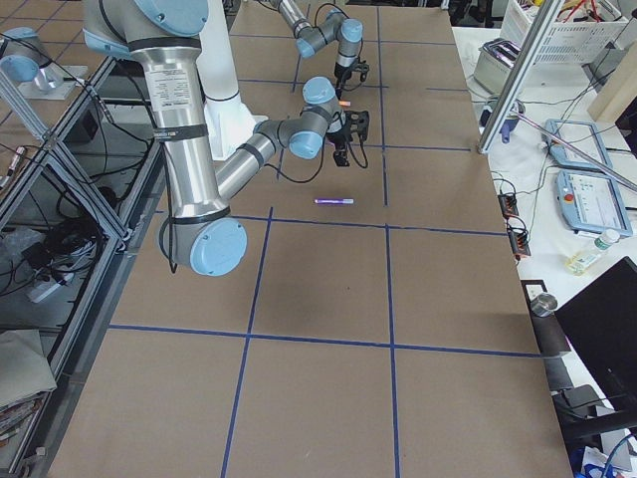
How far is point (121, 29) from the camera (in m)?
0.602
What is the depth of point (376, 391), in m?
0.938
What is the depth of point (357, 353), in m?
0.996
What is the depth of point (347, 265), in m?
1.154
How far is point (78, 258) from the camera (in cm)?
198.6
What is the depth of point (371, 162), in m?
1.403
